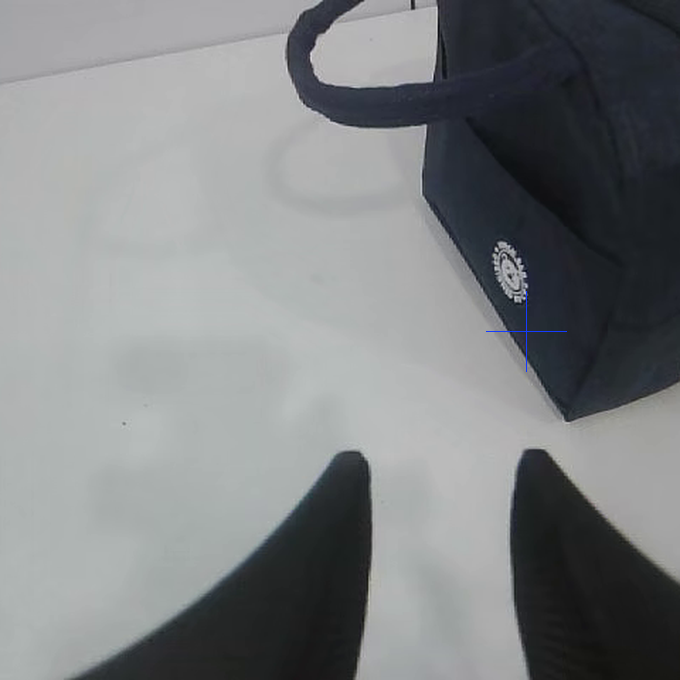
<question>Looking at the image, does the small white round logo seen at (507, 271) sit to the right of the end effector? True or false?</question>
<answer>True.</answer>
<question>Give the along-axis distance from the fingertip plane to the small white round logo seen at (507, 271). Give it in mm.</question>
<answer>271 mm more.</answer>
